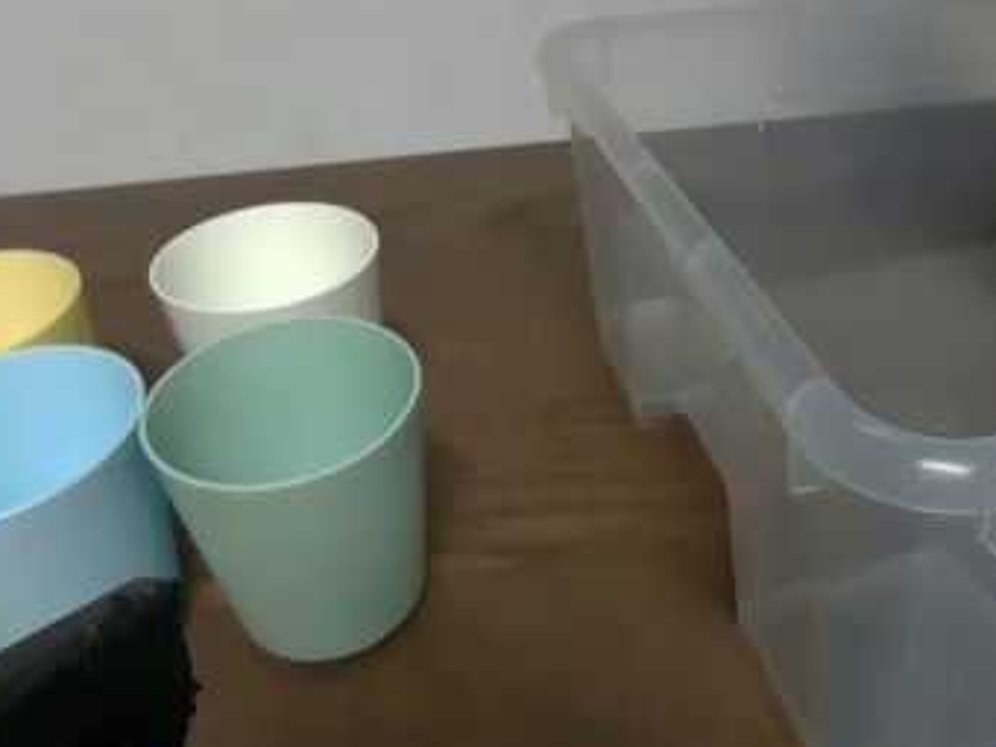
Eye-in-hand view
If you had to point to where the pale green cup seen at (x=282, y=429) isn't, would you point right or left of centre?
Right.
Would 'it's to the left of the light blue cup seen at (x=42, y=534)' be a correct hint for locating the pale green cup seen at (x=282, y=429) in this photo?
No.
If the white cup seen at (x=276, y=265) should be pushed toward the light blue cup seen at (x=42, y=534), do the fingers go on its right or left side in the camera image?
Right.
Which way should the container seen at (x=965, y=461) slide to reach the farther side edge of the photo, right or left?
Left.
